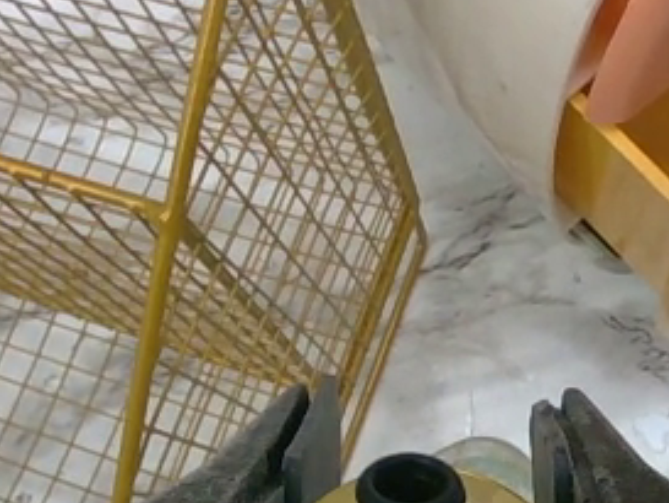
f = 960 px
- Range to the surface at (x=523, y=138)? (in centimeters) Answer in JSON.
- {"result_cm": 23.3}
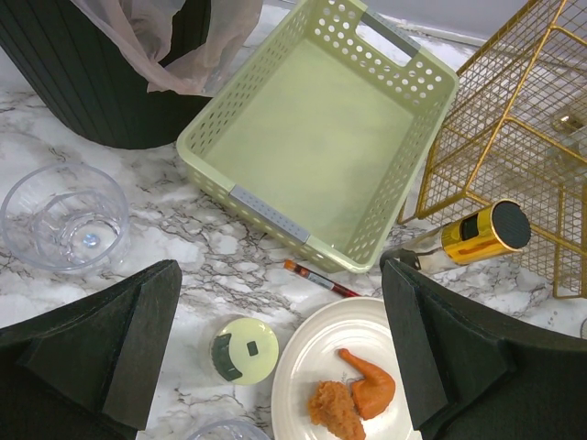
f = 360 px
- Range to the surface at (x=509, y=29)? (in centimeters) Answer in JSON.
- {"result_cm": 38.6}
